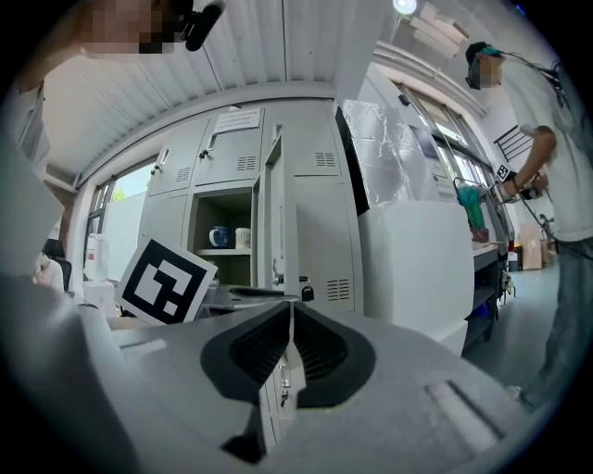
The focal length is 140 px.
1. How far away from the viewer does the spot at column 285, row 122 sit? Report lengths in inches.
19.6 inches
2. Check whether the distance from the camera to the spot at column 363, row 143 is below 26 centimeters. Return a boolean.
false
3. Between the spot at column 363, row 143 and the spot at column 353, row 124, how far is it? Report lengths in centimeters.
12.2 centimeters
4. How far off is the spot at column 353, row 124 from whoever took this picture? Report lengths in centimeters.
52.6 centimeters
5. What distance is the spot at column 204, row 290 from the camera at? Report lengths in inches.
3.8 inches
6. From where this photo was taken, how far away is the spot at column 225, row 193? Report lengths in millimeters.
471 millimeters
